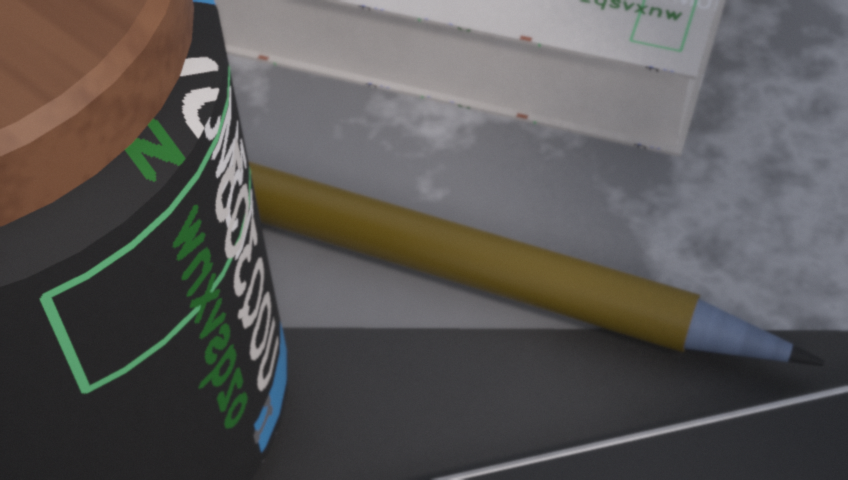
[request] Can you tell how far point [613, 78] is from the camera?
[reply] 28.6 centimeters
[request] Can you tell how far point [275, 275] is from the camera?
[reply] 27.8 centimeters
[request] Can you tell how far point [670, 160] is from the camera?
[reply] 29.5 centimeters
